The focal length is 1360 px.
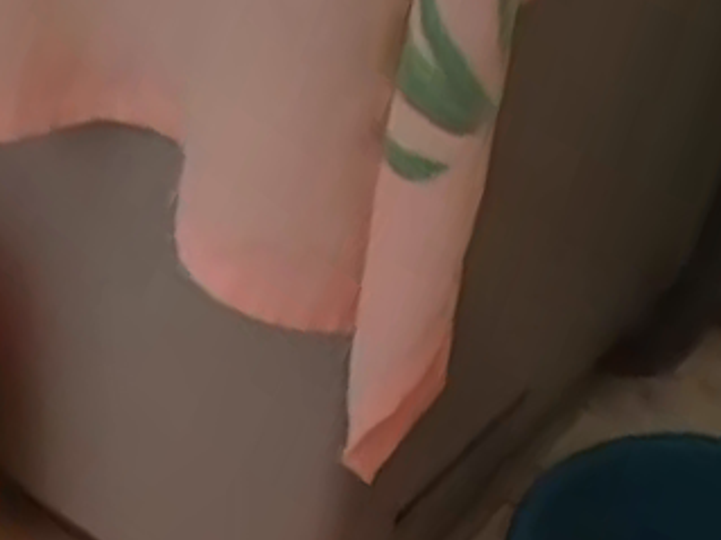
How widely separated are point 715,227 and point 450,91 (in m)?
0.740

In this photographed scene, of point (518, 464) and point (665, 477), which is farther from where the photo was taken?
point (518, 464)

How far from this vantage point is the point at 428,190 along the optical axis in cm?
50.7

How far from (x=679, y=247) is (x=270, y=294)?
0.759m

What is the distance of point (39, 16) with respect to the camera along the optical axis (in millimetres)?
557

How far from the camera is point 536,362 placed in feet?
4.753

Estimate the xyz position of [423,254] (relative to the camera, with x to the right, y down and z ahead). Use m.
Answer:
(0.024, -0.006, 0.525)

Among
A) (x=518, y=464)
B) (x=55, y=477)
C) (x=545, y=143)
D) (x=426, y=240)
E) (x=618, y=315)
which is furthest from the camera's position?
(x=618, y=315)

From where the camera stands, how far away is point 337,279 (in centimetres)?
53.5

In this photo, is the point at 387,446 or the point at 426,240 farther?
the point at 387,446

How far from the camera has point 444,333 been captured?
1.843 ft

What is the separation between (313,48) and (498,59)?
0.217ft

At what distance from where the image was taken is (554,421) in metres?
1.056

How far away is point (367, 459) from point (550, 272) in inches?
29.22

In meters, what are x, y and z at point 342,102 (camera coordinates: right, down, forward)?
(-0.007, -0.061, 0.494)

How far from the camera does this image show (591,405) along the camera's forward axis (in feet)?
3.536

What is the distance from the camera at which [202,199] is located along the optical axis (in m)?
0.523

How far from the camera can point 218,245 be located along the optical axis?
520 mm

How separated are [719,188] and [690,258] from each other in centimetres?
12.6

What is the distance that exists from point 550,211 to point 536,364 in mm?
272

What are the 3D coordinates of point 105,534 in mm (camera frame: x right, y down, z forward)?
(-159, 165, 836)

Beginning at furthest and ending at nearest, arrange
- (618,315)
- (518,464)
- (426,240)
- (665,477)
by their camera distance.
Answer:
(618,315)
(518,464)
(665,477)
(426,240)

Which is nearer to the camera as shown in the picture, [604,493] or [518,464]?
[604,493]
